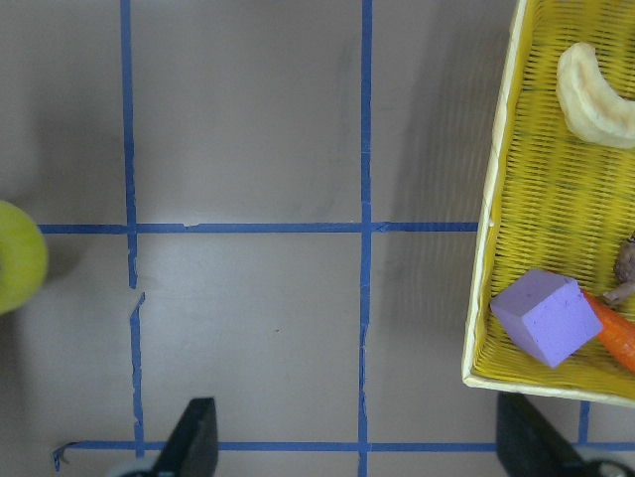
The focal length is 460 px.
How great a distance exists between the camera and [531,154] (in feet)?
1.508

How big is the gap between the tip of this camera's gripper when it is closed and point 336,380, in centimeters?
34.2

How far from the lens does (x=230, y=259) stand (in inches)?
18.92

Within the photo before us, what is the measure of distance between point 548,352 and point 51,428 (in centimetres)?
51.7

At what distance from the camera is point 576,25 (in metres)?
0.448

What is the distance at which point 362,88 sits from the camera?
46.2 centimetres

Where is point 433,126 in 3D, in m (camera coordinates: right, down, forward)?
(0.115, -0.114, 0.464)

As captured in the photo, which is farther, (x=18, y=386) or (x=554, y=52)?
(x=18, y=386)

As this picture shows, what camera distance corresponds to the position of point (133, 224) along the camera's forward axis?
47.9 centimetres

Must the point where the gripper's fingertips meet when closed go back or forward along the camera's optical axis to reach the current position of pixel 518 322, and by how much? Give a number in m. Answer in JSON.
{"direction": "forward", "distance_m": 0.253}

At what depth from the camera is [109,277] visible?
1.590 ft

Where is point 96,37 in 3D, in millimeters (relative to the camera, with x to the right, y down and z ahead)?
(-223, -204, 462)

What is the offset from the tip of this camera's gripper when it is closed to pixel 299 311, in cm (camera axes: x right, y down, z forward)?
(-3.3, 1.7, 32.4)

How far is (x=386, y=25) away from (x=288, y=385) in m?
0.382

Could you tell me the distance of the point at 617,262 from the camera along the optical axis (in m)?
0.462

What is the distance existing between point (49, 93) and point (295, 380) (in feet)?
1.279

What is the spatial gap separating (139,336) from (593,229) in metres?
0.484

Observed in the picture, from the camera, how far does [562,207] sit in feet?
1.521

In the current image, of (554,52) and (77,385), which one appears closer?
(554,52)

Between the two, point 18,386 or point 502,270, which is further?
point 18,386

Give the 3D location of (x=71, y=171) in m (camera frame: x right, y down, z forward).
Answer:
(-0.255, -0.071, 0.475)

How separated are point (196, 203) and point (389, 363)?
0.262m

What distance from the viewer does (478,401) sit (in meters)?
0.490

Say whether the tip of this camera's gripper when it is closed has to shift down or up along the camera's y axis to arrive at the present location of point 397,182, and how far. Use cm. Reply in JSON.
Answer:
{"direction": "up", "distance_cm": 11.7}

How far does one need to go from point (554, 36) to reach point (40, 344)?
616 mm
